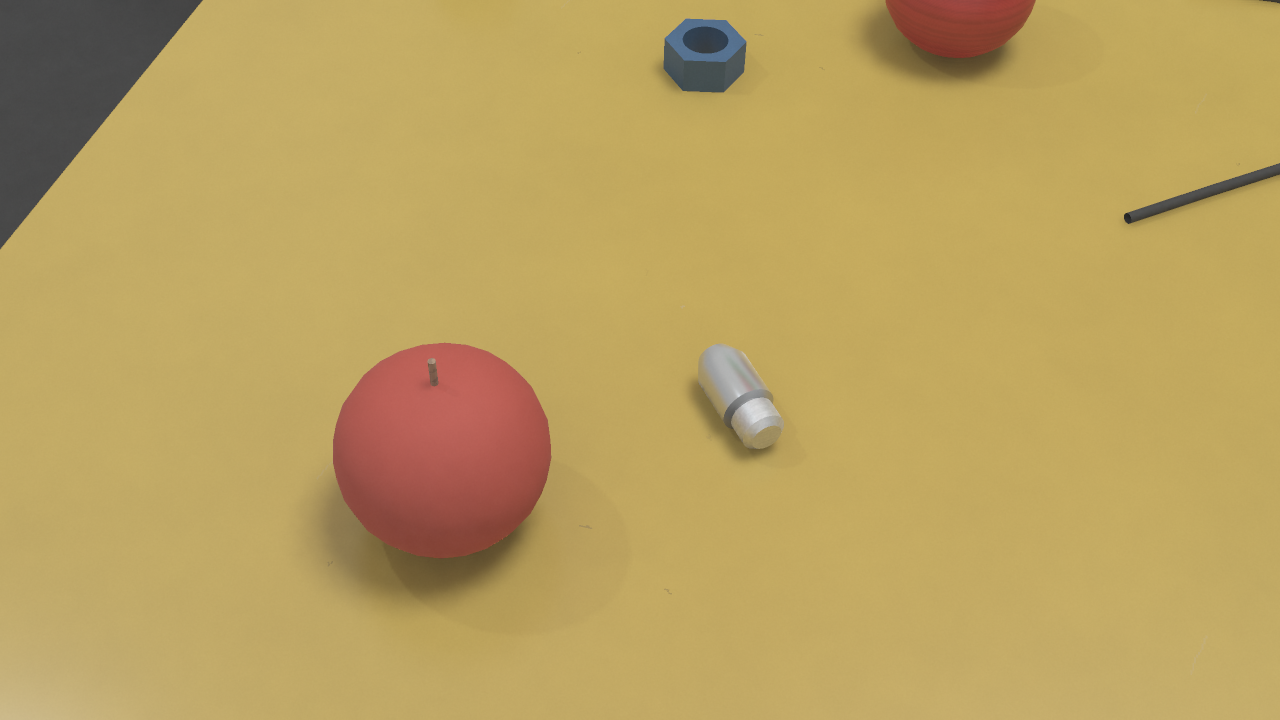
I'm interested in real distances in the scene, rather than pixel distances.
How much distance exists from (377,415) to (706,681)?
0.132 m

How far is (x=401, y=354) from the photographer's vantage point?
47.5cm

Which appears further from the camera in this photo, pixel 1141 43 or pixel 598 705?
pixel 1141 43

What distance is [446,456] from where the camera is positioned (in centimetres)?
44.9

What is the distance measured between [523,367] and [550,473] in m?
0.052

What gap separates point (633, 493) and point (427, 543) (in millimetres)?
83

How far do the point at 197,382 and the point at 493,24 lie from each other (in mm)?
247

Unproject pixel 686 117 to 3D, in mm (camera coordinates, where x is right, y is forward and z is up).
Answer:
(21, 656, 107)

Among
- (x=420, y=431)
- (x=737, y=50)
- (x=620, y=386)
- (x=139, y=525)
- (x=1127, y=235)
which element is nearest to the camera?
(x=420, y=431)

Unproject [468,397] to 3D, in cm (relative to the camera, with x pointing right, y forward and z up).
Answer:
(-5.3, 45.8, -1.2)

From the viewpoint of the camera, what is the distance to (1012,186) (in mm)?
628

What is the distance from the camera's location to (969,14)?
64.8cm

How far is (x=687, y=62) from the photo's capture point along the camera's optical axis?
65.7cm

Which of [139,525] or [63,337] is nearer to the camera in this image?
[139,525]

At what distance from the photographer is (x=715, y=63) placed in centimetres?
65.6

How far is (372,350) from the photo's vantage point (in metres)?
0.557

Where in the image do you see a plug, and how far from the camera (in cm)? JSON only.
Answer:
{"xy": [739, 395], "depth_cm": 52.0}

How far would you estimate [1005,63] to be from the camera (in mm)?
687
